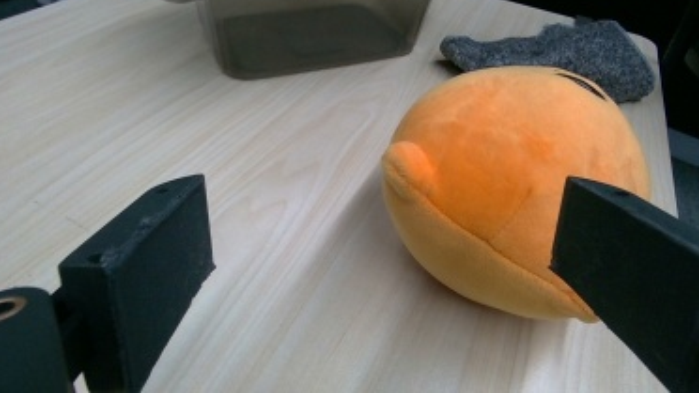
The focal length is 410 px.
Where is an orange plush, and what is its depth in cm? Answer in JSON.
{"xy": [512, 187], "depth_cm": 16.3}
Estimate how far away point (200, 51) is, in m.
0.39
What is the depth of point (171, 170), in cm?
27.2
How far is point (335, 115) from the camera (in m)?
0.33
